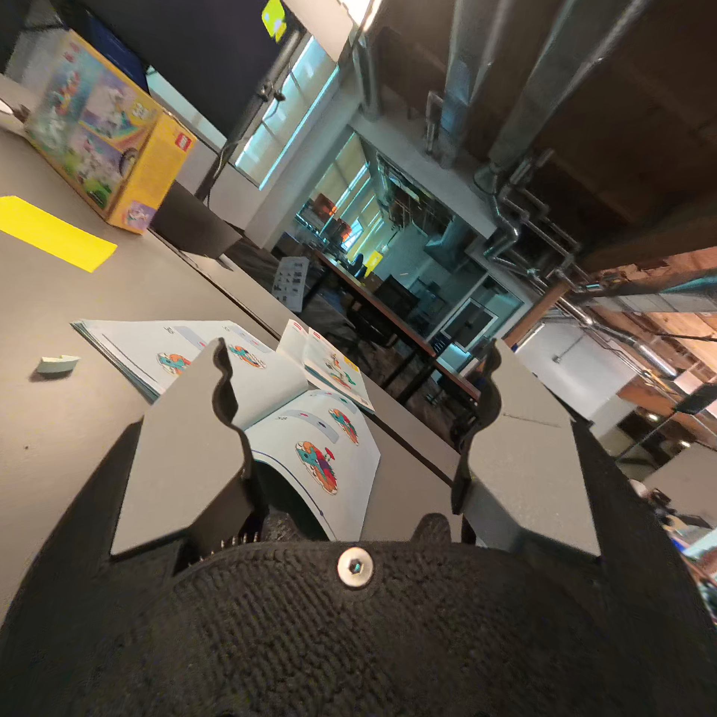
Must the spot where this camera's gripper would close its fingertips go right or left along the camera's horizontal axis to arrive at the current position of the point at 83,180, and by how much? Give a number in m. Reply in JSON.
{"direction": "left", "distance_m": 0.326}

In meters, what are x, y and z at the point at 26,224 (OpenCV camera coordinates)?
(-0.276, -0.112, 0.250)

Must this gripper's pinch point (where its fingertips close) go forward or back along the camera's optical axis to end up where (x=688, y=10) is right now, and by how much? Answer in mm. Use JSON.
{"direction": "forward", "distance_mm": 1848}

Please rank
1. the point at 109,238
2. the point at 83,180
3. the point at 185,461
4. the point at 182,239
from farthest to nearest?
the point at 182,239
the point at 83,180
the point at 109,238
the point at 185,461

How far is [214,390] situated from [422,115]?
5932mm

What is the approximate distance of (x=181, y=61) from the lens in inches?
56.01

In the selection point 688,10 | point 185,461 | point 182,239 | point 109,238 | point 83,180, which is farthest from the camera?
point 688,10

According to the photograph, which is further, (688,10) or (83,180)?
(688,10)

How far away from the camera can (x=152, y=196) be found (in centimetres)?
37.1

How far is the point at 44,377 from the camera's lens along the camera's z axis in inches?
6.22

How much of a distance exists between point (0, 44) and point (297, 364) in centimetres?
174.7

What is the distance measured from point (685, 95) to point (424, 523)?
12.027 ft

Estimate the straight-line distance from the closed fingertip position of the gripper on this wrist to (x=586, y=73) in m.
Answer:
3.258

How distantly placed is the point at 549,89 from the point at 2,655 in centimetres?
361.1

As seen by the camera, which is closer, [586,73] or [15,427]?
[15,427]

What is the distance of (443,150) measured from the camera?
13.807ft

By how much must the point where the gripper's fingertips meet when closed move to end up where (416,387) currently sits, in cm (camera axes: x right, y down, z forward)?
(46.6, 24.1, 224.2)

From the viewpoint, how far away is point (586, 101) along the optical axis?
2964mm

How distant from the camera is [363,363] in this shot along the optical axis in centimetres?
324.3

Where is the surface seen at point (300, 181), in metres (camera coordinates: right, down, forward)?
(-0.953, -2.884, 4.906)

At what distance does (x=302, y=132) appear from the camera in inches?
184.13

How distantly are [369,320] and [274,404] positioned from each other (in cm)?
284.6

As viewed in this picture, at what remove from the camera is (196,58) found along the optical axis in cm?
146.5

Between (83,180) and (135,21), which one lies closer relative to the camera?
(83,180)

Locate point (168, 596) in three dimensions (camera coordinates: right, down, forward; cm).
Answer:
(-3.0, 3.7, 4.7)

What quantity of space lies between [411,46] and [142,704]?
5.102 meters

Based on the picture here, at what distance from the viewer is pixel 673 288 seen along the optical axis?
3.002 metres
